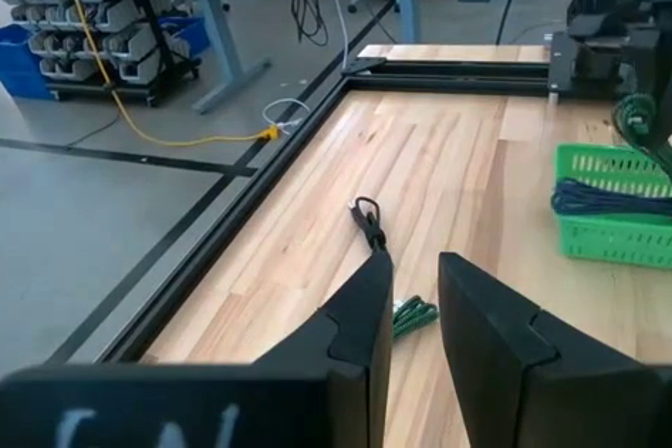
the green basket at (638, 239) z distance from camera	0.376 meters.
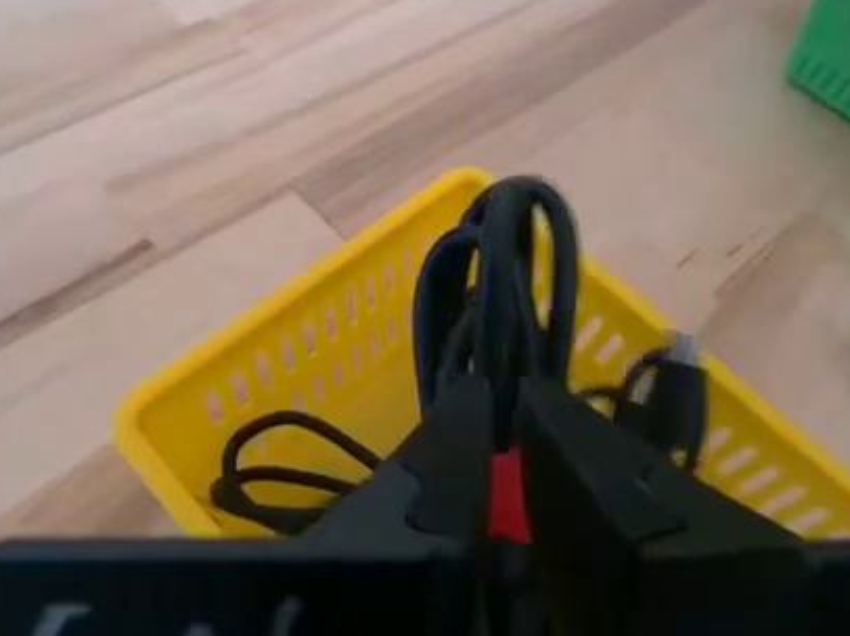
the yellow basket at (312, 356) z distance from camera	0.171 meters.
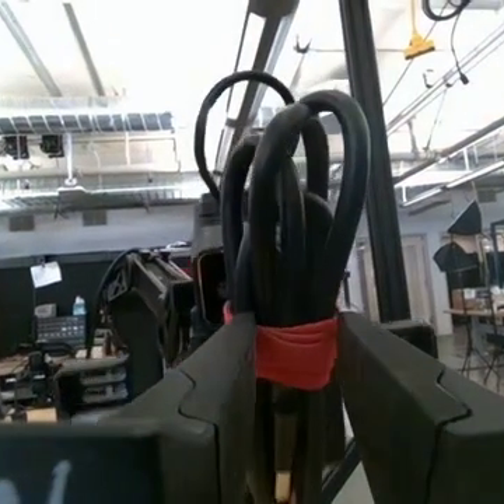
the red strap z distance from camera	0.107 meters.
